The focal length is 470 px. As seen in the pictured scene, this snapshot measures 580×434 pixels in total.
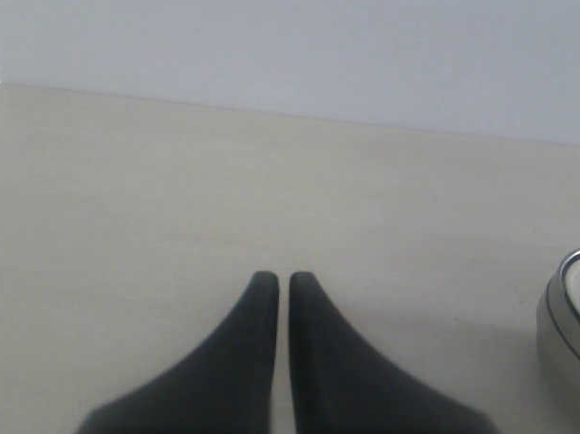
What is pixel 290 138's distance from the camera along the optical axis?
615 mm

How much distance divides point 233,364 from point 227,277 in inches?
12.65

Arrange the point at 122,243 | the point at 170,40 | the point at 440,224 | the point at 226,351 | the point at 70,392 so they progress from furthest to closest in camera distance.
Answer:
the point at 170,40, the point at 440,224, the point at 122,243, the point at 70,392, the point at 226,351

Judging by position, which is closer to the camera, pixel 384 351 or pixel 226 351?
pixel 226 351

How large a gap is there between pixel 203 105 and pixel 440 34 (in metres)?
0.338

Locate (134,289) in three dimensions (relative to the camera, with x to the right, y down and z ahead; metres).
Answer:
(-0.122, 0.056, 0.370)

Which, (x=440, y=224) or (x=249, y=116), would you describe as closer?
(x=440, y=224)

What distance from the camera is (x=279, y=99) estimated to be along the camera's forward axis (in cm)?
66.2

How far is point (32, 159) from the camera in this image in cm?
51.6

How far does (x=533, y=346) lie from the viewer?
0.357 metres

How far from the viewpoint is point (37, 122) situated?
0.589 metres

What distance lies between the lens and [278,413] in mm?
302

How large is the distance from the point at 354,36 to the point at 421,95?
0.125m

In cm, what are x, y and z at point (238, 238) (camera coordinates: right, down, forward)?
(-4.7, 2.0, 43.2)

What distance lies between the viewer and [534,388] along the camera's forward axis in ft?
1.070

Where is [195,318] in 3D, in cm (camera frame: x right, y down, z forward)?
(-7.0, 7.5, 35.1)

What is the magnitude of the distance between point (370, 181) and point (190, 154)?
21.6 cm

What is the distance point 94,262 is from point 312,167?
26.8 cm

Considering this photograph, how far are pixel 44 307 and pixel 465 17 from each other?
552 mm

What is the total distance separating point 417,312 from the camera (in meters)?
0.375

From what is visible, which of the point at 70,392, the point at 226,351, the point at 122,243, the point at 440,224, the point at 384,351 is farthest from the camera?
the point at 440,224

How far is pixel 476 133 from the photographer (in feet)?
2.191

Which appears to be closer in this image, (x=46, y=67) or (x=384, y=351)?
(x=384, y=351)
